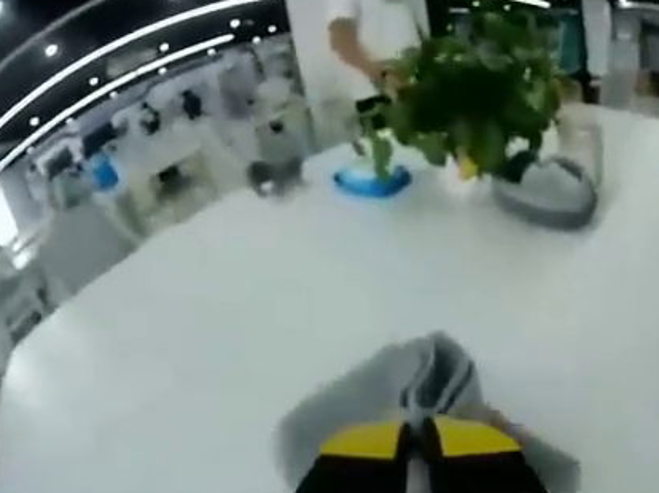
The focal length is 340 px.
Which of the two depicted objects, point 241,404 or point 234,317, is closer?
point 241,404

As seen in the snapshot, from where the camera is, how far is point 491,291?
1.224 feet

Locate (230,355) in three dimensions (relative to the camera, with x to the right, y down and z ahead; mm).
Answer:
(-135, 136, 414)

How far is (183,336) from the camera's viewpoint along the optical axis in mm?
478

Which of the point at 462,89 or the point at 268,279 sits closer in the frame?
the point at 462,89

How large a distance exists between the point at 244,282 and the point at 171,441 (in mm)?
290

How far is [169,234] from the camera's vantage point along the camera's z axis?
89.4 cm

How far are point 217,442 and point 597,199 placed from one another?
0.709m

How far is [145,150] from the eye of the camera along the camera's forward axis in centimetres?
269.1

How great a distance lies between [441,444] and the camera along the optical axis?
83 millimetres

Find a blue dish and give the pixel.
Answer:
[371, 183]

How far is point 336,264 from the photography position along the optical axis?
0.517m

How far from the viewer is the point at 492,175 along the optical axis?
19.93 inches

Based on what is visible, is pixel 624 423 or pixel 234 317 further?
pixel 234 317

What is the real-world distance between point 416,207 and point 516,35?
1.186 feet

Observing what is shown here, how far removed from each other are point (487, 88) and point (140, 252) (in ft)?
3.017

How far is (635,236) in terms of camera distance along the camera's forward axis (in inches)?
14.40

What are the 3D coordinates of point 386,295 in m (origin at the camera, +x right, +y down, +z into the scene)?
(0.072, 0.062, 0.426)
